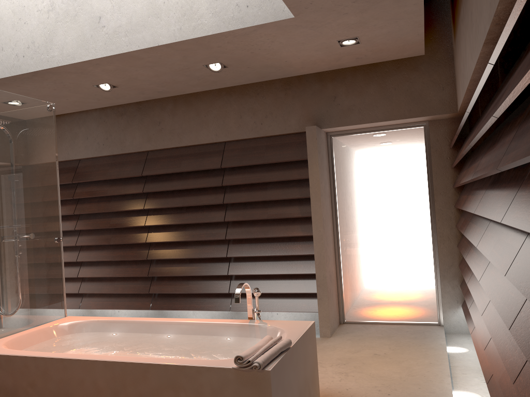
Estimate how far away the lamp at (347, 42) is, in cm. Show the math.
Edge pixels: (339, 44), (359, 40)
Real size ~ 16.2 cm
Apparent size = sqrt((359 - 339)**2 + (44 - 40)**2) = 20 px
Focal length ~ 460 px
Depth = focal length * real size / apparent size = 460 * 16.2 / 20 = 372.6 cm
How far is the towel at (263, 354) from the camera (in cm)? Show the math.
Edge pixels: (237, 367), (291, 340)
Real size ~ 30.3 cm
Apparent size = sqrt((291 - 237)**2 + (367 - 340)**2) = 60 px
Depth = focal length * real size / apparent size = 460 * 30.3 / 60 = 232.3 cm
